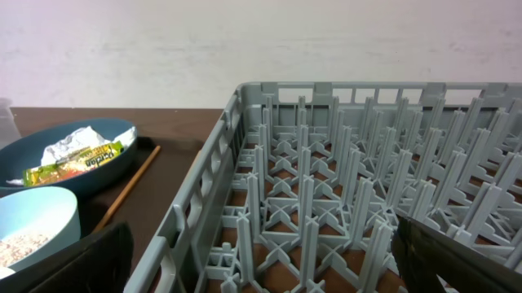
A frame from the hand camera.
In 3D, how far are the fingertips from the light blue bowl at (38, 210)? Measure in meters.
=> Roughly 0.339 m
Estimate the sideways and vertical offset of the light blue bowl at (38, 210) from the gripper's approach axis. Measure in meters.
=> Left by 0.260 m, down by 0.127 m
